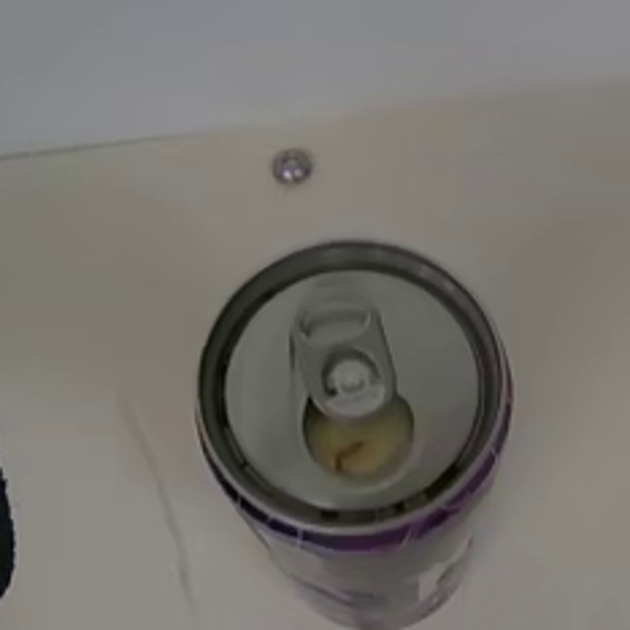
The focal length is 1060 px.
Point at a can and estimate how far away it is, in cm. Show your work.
Location: (350, 371)
Opposite edges: (197, 378), (492, 476)
Size in the image = sqrt((492 - 197)^2 + (476 - 378)^2) = 311 px
Actual size: about 5.4 cm
Distance = focal length * actual size / size in the image = 1060 * 5.4 / 311 = 18.4 cm
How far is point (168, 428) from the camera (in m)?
0.331
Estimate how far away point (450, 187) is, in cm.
36.6
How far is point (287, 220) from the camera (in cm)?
35.8
